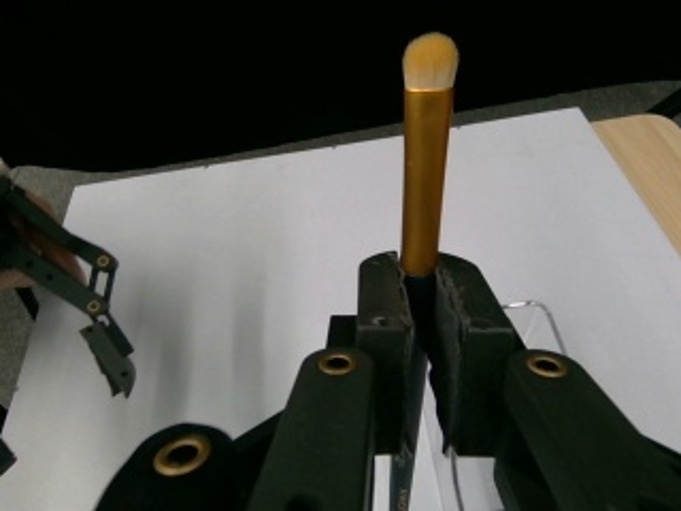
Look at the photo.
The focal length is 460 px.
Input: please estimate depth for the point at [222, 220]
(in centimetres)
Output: 41.2 cm
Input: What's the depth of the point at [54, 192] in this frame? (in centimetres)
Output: 141.3 cm
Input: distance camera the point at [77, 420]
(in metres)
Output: 0.325 m
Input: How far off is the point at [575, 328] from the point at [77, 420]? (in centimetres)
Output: 35.2 cm
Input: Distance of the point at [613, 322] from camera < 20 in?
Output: yep
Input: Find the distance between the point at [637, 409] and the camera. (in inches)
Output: 11.1 in
